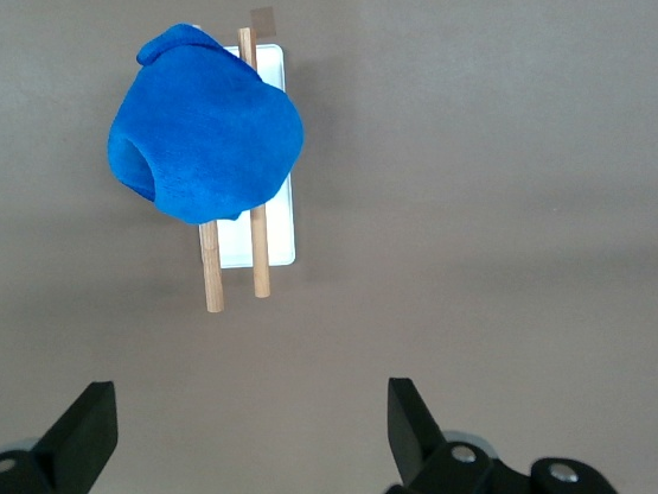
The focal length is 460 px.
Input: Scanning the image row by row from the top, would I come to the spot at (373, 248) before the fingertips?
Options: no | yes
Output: yes
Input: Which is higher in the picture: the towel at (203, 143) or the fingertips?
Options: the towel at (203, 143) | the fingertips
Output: the towel at (203, 143)
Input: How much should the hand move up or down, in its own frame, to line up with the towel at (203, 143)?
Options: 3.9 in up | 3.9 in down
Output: 3.9 in up
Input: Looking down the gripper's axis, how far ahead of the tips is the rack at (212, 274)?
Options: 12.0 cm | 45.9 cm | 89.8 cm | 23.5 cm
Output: 23.5 cm
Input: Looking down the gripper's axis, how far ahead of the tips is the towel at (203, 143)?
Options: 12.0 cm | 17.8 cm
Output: 17.8 cm
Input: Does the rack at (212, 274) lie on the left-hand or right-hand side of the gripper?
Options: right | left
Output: left
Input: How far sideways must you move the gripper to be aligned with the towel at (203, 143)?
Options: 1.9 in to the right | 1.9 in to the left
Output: 1.9 in to the left
